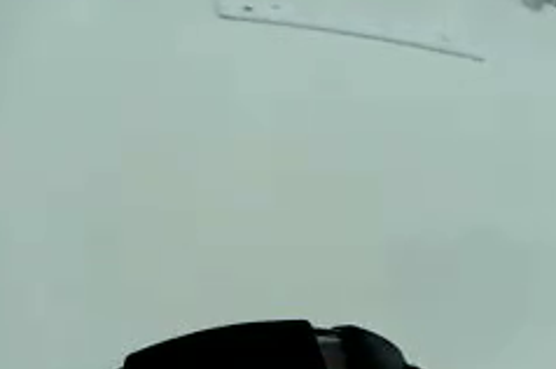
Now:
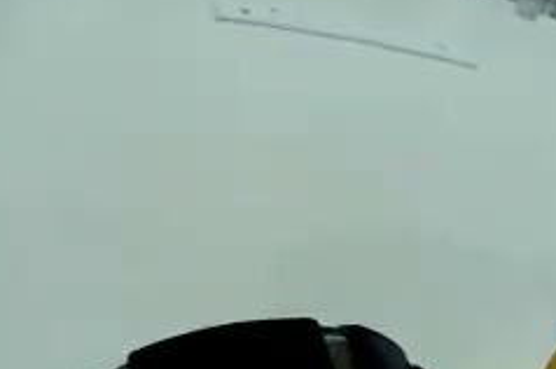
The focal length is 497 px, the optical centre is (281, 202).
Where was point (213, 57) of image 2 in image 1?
[218, 55]
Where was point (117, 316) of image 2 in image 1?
[121, 315]
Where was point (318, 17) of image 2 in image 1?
[323, 12]
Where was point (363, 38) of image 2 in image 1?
[368, 33]
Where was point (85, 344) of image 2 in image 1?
[88, 345]
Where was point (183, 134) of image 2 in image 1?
[188, 133]
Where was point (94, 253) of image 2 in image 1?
[100, 254]
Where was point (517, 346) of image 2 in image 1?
[526, 341]
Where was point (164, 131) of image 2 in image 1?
[169, 131]
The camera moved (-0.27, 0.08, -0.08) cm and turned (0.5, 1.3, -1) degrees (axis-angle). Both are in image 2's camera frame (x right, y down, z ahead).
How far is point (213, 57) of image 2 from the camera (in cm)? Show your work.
Same point in image 1: (218, 55)
Lens distortion: too large to triangulate
Depth ≈ 35.6 cm
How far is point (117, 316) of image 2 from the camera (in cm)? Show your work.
Same point in image 1: (121, 315)
Lens distortion: too large to triangulate
Depth ≈ 17.5 cm
